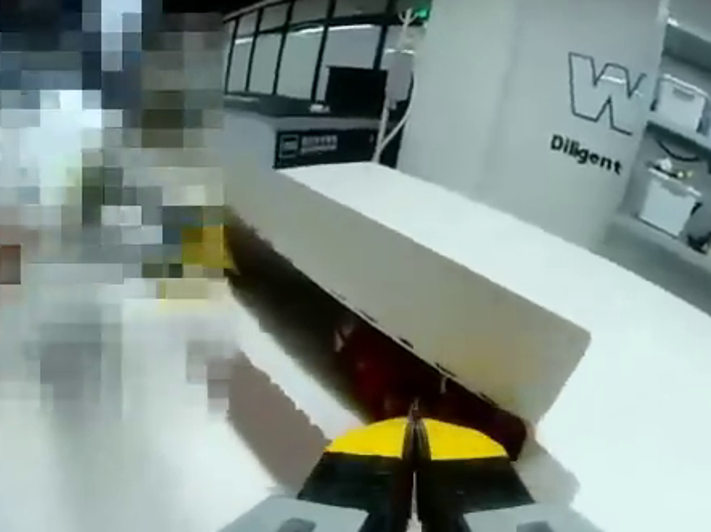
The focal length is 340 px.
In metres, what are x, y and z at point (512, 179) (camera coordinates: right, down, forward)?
(1.107, -0.631, 2.192)

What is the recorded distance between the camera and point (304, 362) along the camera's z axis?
10.71 inches

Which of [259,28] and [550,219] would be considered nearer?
[550,219]

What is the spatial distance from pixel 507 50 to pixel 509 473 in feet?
7.960

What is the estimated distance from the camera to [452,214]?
0.654 metres

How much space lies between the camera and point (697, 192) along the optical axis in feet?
3.109

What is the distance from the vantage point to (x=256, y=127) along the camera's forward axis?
78.22 inches

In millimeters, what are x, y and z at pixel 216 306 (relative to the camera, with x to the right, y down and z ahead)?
(-140, 39, 318)

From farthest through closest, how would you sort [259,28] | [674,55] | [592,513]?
[259,28], [674,55], [592,513]

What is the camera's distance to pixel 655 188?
1109mm

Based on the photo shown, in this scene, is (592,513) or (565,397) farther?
(565,397)

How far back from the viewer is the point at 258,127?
6.477 feet

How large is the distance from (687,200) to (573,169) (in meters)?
0.931

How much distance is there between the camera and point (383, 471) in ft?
0.248

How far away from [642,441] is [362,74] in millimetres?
3139

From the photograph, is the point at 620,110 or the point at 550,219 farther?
the point at 550,219

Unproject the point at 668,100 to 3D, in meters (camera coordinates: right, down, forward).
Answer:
(1.431, -0.810, 0.940)

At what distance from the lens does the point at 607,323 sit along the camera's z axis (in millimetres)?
359

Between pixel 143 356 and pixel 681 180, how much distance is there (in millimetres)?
1902

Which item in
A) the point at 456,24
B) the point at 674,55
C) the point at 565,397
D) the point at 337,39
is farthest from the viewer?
the point at 337,39

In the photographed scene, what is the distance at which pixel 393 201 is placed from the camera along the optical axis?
66.7 cm

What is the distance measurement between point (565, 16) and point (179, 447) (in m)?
2.683

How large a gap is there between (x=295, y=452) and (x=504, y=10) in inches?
99.99
